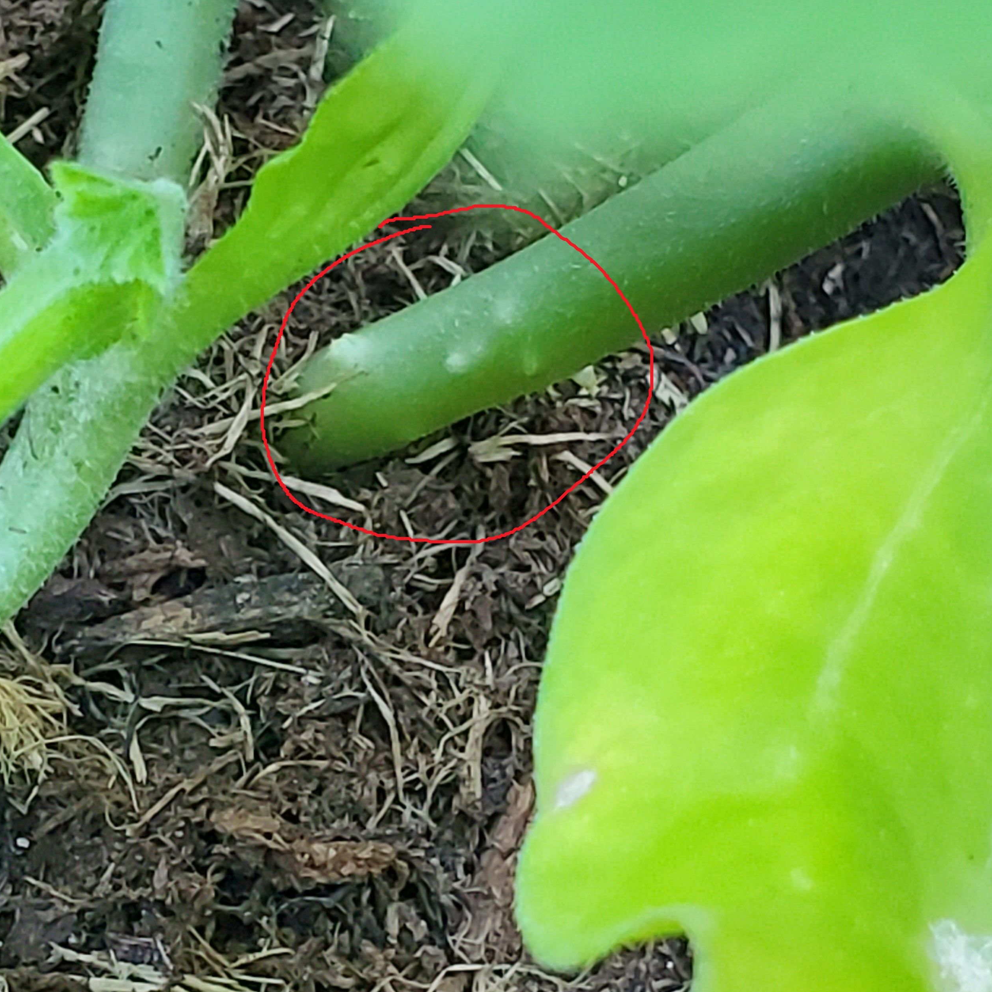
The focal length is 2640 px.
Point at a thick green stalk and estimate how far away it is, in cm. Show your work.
Position in the image: (637, 246)
Endpoints: (283, 443), (905, 127)
Span in pixels = sqrt((905 - 283)**2 + (443 - 127)**2) = 698 px
Physical span ~ 6.9 cm
Depth = focal length * physical span / span in pixels = 2640 * 6.9 / 698 = 26.1 cm
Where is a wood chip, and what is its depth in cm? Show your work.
Position in the image: (305, 848)
Endpoints: (213, 820), (383, 871)
Span in pixels = sqrt((383 - 213)**2 + (871 - 820)**2) = 177 px
Physical span ~ 1.9 cm
Depth = focal length * physical span / span in pixels = 2640 * 1.9 / 177 = 28.3 cm
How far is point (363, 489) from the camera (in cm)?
29.3
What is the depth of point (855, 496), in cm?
21.8
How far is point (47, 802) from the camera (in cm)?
28.3
